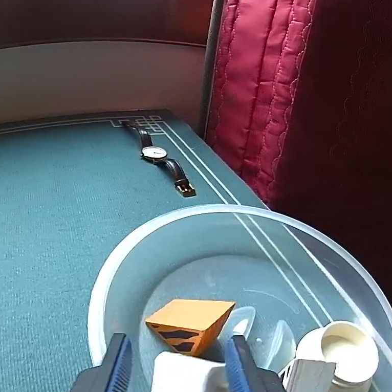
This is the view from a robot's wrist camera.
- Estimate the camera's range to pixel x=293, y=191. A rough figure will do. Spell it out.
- Thirty-eight centimetres.
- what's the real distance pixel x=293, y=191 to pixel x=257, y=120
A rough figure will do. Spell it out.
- Ten centimetres.
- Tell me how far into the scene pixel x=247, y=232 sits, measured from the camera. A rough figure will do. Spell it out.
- Twenty-eight centimetres.
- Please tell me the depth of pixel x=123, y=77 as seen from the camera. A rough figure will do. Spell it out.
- Forty-eight centimetres.
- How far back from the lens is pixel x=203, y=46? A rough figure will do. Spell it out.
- Fifty-one centimetres.
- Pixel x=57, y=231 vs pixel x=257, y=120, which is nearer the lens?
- Pixel x=57, y=231.
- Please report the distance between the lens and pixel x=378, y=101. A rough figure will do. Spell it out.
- Thirty-five centimetres.
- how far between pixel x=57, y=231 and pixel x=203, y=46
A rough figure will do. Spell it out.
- Forty-one centimetres.
